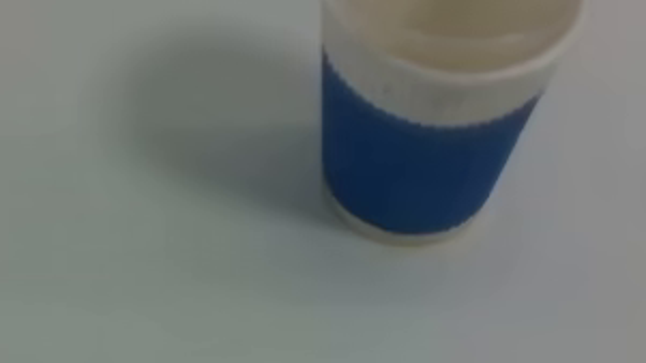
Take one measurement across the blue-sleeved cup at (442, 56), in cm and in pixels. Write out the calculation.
True span ≈ 6.1 cm
Edge pixels: (325, 56), (561, 56)
Span in pixels = 561 - 325 = 236 px
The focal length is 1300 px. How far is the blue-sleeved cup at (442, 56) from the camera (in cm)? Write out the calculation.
Distance from the camera = focal length * true span / span in pixels = 1300 * 6.1 / 236 = 33.6 cm
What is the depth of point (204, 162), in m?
0.432
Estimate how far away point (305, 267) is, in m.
0.409
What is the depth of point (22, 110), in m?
0.445
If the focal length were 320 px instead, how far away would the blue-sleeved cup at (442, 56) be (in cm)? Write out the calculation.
Distance from the camera = focal length * true span / span in pixels = 320 * 6.1 / 236 = 8.3 cm
